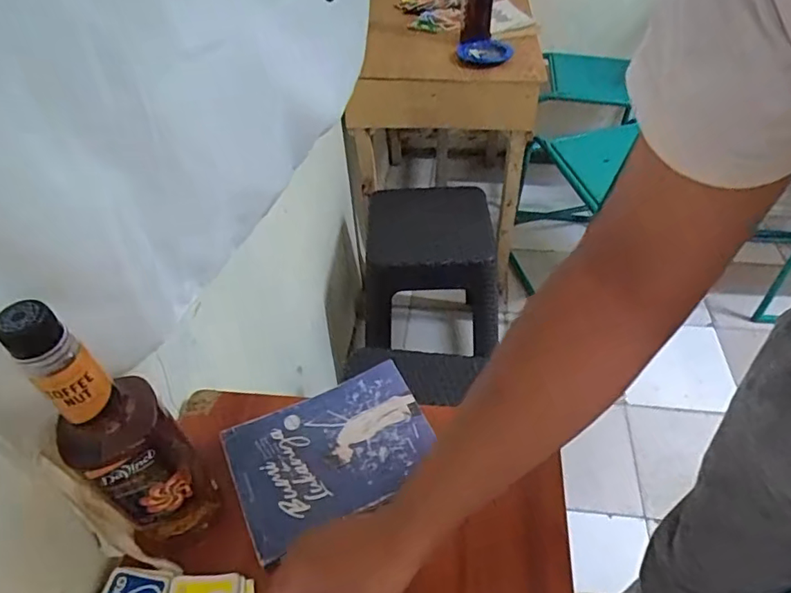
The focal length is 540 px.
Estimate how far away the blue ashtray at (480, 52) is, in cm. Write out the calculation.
Opposite edges: (457, 58), (513, 48)
Actual size: about 13.6 cm
Size in the image = sqrt((513 - 457)^2 + (58 - 48)^2) = 57 px
Depth = focal length * actual size / size in the image = 540 * 13.6 / 57 = 128.8 cm
